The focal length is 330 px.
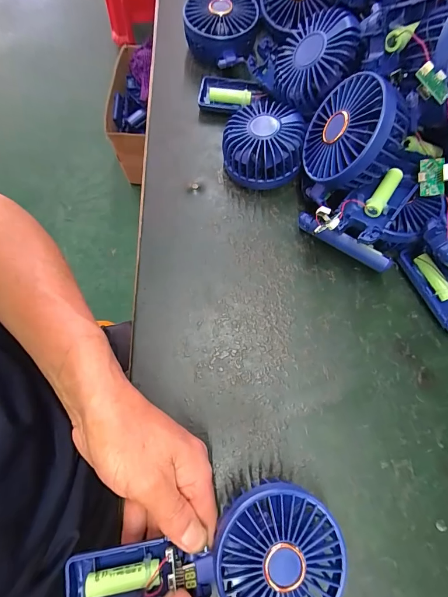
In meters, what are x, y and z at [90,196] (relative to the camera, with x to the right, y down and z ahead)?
(-0.497, -0.380, 1.232)

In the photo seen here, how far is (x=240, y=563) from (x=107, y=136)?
1.066 meters

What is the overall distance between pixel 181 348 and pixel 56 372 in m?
0.104

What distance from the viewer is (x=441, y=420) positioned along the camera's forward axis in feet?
0.955

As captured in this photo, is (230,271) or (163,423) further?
(230,271)

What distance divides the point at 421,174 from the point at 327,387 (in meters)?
0.202

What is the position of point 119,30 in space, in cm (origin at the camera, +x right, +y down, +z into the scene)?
(-44.5, -114.9, 141.2)

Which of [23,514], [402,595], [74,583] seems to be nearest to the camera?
[74,583]

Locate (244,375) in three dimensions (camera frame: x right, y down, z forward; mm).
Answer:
(18, 70, 302)

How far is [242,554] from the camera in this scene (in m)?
0.216

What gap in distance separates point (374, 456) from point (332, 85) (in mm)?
330

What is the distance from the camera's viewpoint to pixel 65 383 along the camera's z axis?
0.241 metres

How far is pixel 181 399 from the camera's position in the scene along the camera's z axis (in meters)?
0.296

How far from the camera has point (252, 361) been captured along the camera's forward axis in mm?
305

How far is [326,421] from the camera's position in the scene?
28.9 centimetres

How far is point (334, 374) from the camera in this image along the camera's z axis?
0.303 metres

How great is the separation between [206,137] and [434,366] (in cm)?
34.1

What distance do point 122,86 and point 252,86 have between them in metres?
0.815

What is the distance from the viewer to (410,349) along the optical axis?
30.9 centimetres

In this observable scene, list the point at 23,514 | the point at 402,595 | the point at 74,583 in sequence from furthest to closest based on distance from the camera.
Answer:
the point at 23,514 → the point at 402,595 → the point at 74,583

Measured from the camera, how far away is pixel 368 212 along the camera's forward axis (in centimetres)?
28.9

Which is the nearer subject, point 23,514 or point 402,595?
point 402,595

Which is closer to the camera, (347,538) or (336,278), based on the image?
(347,538)
